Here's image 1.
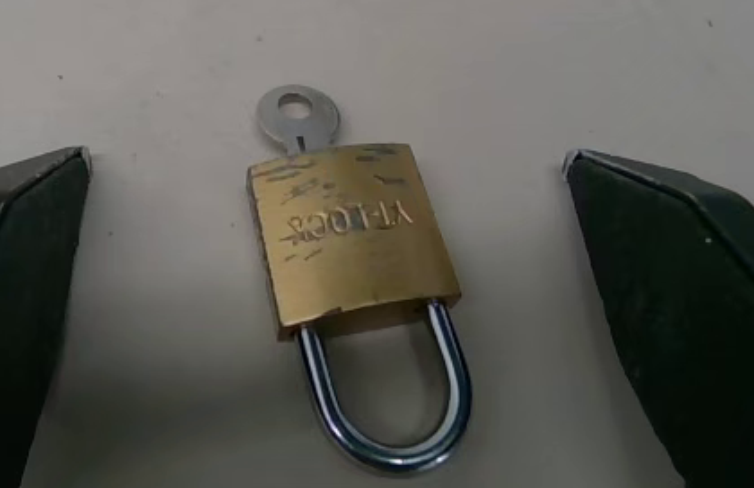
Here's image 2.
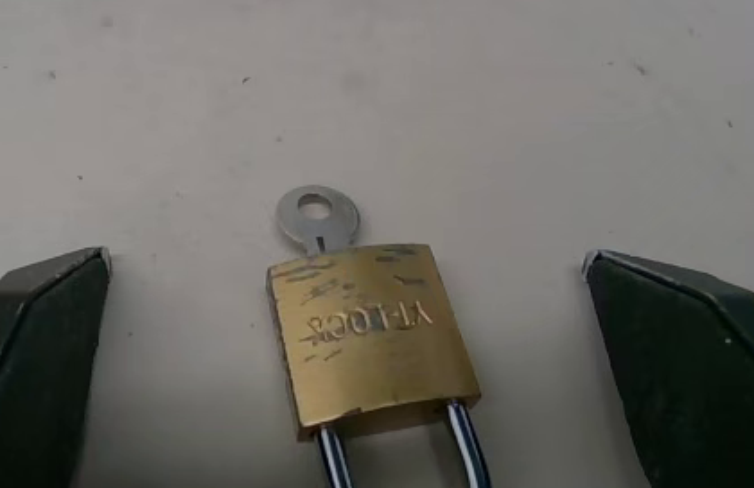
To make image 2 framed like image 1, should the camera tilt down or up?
Down
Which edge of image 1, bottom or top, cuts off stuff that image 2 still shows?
Top
